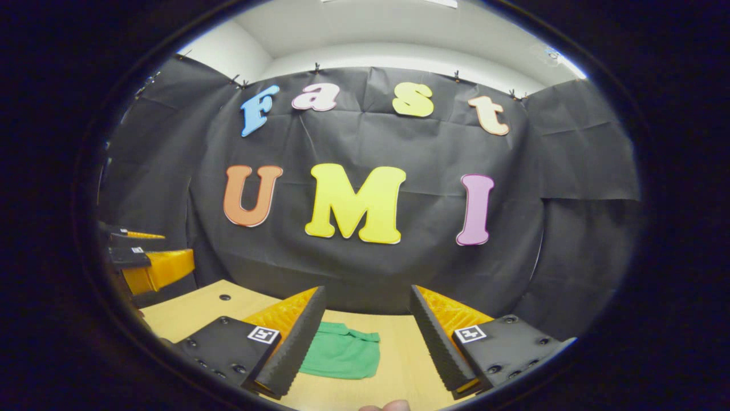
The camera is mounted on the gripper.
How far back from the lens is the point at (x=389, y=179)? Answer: Depth: 65.2 cm.
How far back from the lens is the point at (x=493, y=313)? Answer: Depth: 57.5 cm.
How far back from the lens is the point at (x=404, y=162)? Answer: Depth: 66.5 cm.
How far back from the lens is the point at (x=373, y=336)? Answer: Depth: 47.1 cm.
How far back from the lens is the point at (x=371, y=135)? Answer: Depth: 69.0 cm.
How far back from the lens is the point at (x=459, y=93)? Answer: Depth: 71.9 cm.
